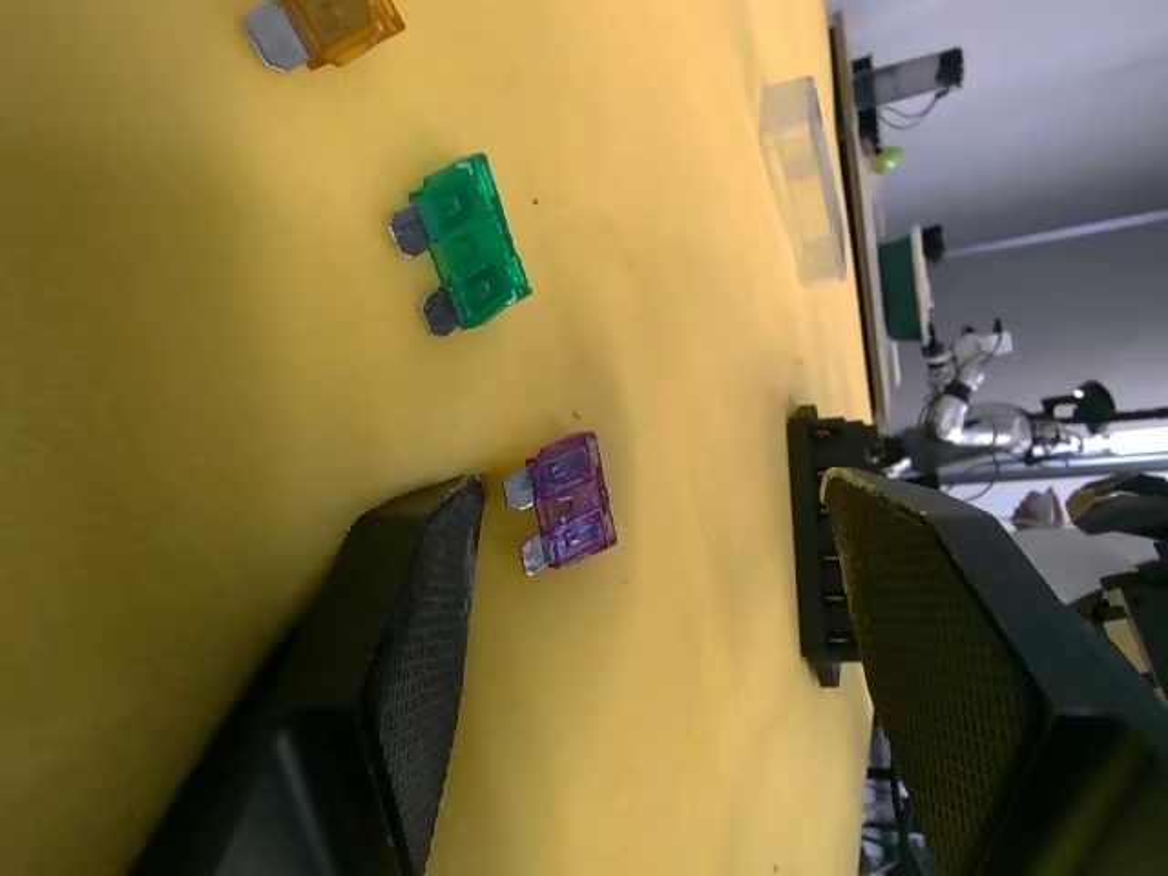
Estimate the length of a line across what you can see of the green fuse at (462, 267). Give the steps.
Physical size ≈ 1.8 cm
Edges: (432, 176), (481, 323)
Apparent size = √((481 − 432)² + (323 − 176)²) = 155 px
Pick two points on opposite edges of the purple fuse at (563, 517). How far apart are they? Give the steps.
Physical size ≈ 1.6 cm
Edges: (545, 447), (575, 560)
Apparent size = √((575 − 545)² + (560 − 447)²) = 117 px
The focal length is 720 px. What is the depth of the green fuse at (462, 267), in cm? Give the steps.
Distance from the camera = focal length × physical size ÷ apparent size = 720 × 1.8 ÷ 155 = 8.4 cm
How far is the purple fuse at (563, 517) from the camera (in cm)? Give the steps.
Distance from the camera = focal length × physical size ÷ apparent size = 720 × 1.6 ÷ 117 = 9.8 cm
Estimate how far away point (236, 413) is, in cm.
6.2
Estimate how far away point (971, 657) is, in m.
0.061
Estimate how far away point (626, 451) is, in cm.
13.3
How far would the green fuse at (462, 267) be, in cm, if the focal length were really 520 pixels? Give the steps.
Distance from the camera = focal length × physical size ÷ apparent size = 520 × 1.8 ÷ 155 = 6.0 cm
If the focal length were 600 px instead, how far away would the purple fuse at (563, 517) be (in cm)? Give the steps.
Distance from the camera = focal length × physical size ÷ apparent size = 600 × 1.6 ÷ 117 = 8.2 cm
